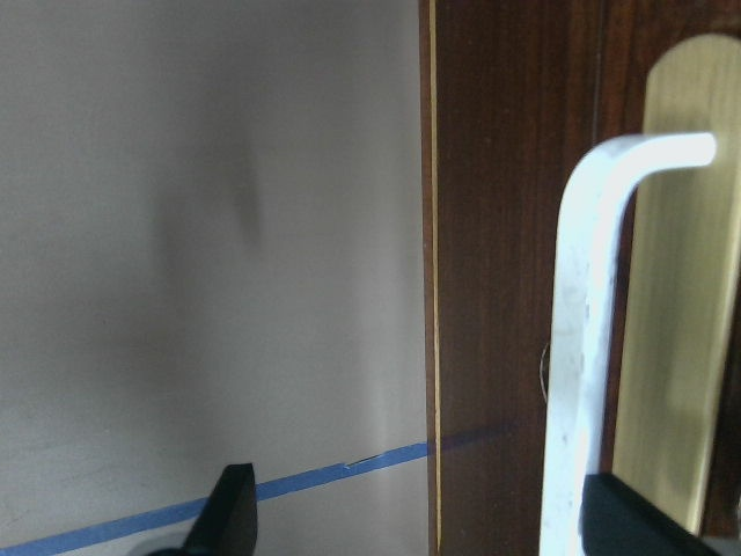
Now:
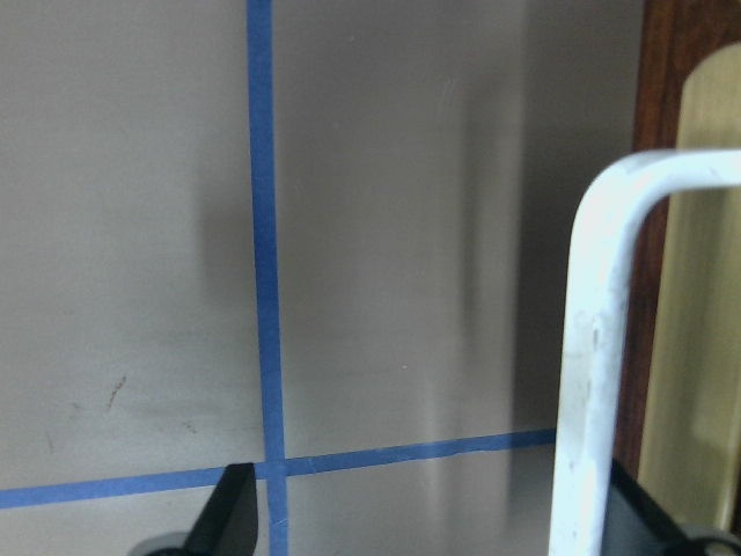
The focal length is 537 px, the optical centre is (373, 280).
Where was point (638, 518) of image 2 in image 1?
on the gripper
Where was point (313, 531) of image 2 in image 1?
out of view
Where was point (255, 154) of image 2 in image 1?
out of view
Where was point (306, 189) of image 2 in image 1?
out of view
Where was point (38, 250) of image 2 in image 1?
out of view
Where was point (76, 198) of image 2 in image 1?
out of view
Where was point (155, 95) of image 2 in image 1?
out of view
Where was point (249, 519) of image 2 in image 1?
on the gripper
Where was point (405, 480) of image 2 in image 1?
out of view
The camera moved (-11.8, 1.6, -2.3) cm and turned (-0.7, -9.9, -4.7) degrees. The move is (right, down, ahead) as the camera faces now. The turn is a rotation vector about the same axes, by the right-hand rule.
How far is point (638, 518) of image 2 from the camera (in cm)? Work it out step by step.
In image 1: it moves with the camera, so can't triangulate
Depth by eye ≈ 11.4 cm
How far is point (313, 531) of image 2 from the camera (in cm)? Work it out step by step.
In image 1: out of view, so can't triangulate
Depth by eye ≈ 29.8 cm
